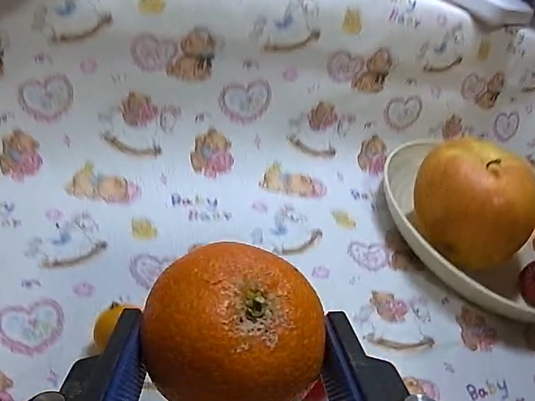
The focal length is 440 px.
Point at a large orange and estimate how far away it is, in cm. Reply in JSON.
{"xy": [233, 330], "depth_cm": 9.5}
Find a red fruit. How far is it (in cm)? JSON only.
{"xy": [534, 273], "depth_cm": 23.8}
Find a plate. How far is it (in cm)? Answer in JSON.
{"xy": [490, 295], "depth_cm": 21.1}
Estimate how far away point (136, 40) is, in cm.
24.5
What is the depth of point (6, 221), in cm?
24.3
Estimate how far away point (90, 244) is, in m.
0.241
